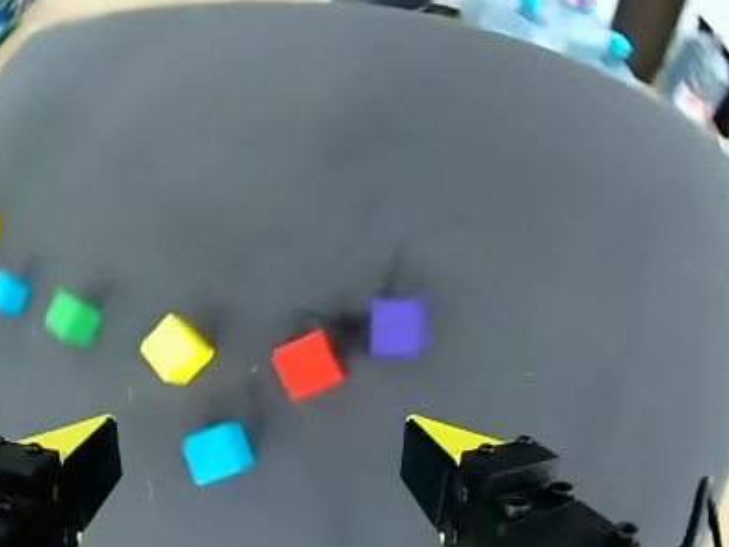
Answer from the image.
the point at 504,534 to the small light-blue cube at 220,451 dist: 19 cm
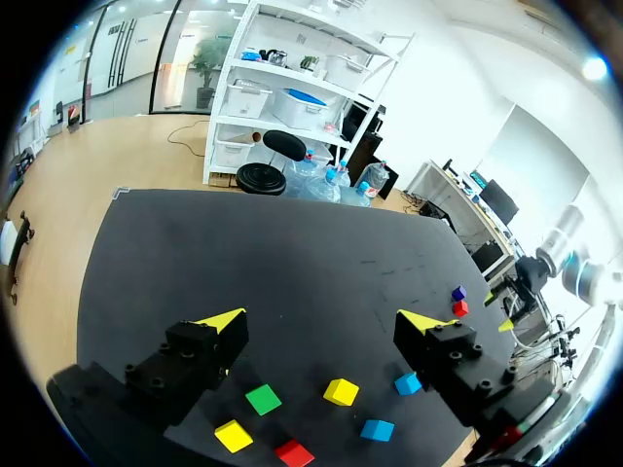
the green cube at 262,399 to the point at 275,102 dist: 170 cm
